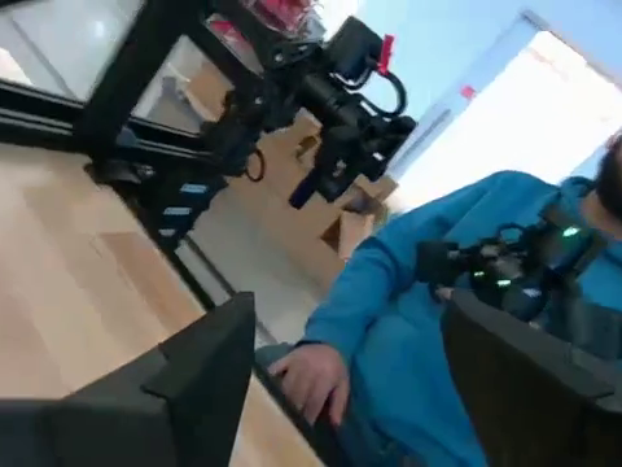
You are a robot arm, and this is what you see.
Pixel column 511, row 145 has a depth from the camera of 2.970 m.
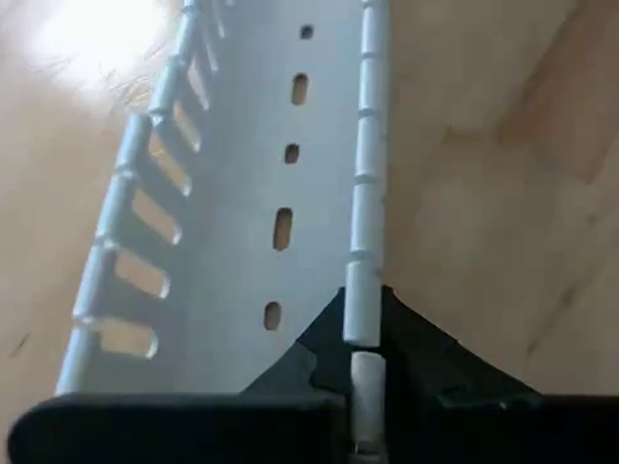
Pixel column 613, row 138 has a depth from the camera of 0.112 m.
